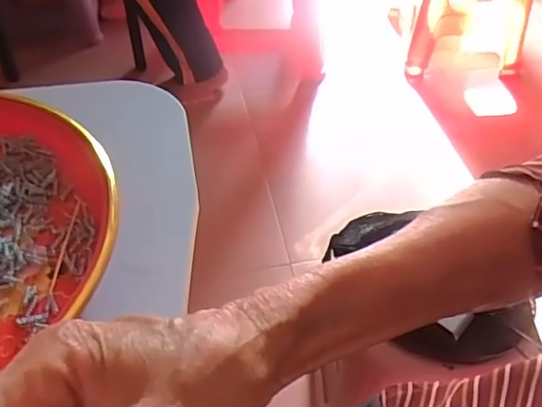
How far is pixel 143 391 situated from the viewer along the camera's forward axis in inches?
7.62

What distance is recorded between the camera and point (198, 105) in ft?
5.285

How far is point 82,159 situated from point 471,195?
0.720 feet

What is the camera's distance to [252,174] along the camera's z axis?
1676mm

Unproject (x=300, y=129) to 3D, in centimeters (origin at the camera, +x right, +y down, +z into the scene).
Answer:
(9.4, -23.6, 179.9)

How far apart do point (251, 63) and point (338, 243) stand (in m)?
0.935

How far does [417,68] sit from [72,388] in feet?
5.393

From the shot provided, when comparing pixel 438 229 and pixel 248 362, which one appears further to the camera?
pixel 438 229

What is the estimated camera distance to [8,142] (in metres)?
0.354

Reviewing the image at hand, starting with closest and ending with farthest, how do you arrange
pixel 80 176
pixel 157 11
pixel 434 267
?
1. pixel 434 267
2. pixel 80 176
3. pixel 157 11

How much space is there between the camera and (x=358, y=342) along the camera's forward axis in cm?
25.1

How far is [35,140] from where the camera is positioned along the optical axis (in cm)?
35.1

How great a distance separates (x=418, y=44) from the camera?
1.626 metres

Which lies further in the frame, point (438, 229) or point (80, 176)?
point (80, 176)

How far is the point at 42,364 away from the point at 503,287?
0.709 feet

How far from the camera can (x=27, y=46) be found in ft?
6.151

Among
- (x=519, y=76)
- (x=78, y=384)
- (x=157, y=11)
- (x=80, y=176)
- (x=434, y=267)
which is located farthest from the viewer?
(x=519, y=76)

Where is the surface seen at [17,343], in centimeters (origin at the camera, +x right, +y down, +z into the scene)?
(-11.8, 6.5, 27.3)

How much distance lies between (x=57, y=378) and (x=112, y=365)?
1.8 cm

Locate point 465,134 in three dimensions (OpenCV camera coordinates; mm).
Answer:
(665, -236, 1899)

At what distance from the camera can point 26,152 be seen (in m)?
0.351

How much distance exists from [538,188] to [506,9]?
148.3cm
